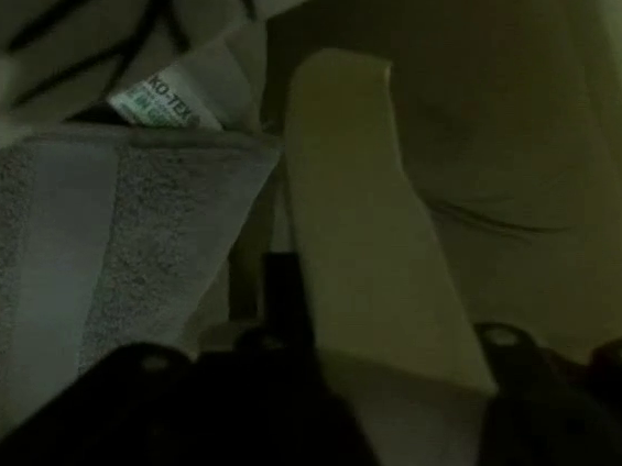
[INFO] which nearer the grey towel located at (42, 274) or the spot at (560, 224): the grey towel located at (42, 274)
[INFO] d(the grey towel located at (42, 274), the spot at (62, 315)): 18 millimetres
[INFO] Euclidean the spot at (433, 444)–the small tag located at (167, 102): 165 millimetres
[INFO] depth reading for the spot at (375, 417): 120 millimetres
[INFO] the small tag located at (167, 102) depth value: 255 millimetres
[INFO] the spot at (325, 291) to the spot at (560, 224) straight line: 334 millimetres
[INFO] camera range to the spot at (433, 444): 120 millimetres
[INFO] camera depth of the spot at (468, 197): 396 millimetres
